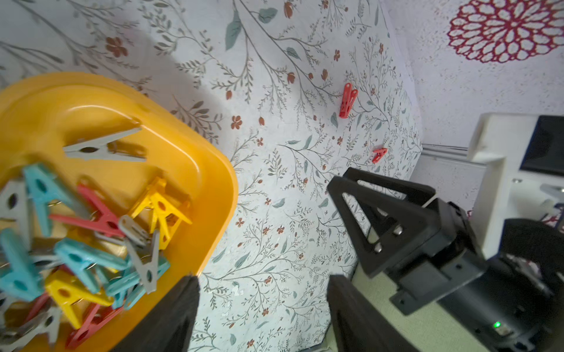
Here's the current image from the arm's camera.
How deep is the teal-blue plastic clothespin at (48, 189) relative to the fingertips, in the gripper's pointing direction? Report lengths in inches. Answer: 2.8
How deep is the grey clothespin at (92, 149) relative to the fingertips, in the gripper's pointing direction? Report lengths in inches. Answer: 3.7
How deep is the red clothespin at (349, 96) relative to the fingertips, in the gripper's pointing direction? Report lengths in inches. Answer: 12.7
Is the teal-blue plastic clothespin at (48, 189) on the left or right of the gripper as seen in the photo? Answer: left
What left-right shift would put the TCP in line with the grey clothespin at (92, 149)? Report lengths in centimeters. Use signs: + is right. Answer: -14.6
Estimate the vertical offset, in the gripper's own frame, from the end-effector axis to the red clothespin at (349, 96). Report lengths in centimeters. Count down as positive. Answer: -4.6
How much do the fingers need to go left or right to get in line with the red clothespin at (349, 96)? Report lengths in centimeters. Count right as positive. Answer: 15.1
